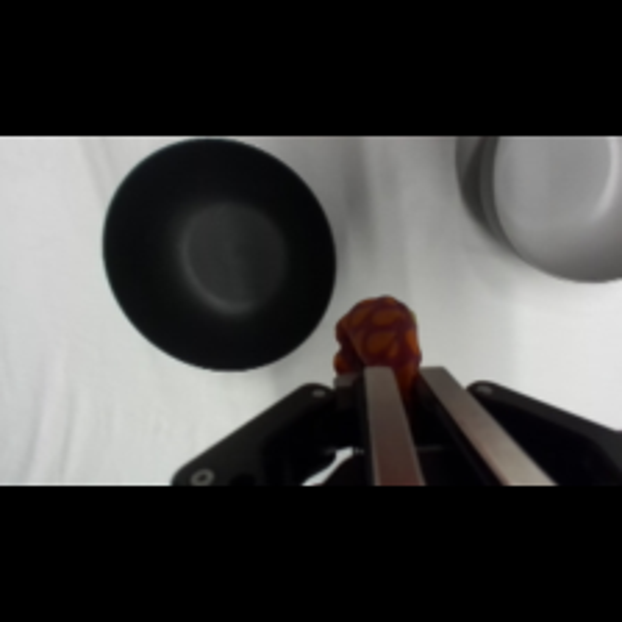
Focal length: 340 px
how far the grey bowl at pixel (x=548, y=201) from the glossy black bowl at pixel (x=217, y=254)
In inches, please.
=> 12.1
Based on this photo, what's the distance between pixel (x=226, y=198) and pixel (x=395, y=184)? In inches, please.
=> 6.0
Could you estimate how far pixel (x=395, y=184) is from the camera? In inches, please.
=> 11.9
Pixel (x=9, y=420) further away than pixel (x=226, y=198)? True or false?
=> true
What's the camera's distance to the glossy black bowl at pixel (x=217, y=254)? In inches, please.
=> 12.3
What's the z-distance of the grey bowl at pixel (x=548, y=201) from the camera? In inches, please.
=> 12.1
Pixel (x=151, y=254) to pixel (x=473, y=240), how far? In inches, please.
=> 11.4
